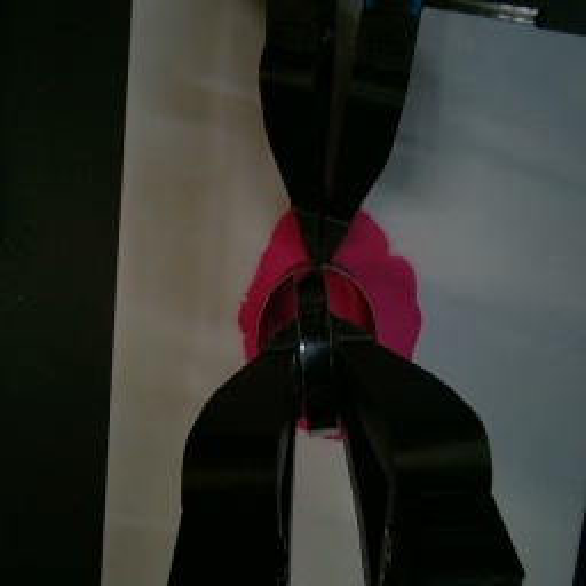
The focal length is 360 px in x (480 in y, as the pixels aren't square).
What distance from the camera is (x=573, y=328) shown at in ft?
0.652

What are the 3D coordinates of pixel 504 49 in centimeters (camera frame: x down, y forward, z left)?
(-9.8, 18.9, -11.4)

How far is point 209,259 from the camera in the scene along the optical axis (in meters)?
0.205

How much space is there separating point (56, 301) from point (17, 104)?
0.283 ft

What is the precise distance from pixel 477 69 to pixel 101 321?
0.236 metres

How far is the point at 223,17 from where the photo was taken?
0.193 meters

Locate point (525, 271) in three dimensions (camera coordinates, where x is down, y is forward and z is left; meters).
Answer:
(-0.009, 0.198, -0.131)

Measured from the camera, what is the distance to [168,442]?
21.4cm

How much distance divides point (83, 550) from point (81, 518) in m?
0.016

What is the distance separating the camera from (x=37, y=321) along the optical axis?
21.2 centimetres

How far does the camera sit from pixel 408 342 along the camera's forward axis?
20.2 centimetres

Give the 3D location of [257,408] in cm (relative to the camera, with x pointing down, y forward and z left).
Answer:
(2.0, 8.2, 0.8)

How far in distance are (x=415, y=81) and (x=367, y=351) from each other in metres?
0.138

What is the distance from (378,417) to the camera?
0.078m

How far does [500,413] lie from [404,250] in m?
0.090

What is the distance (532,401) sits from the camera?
0.203 metres

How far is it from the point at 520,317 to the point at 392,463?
16.9cm

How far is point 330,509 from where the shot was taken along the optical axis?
21.3cm
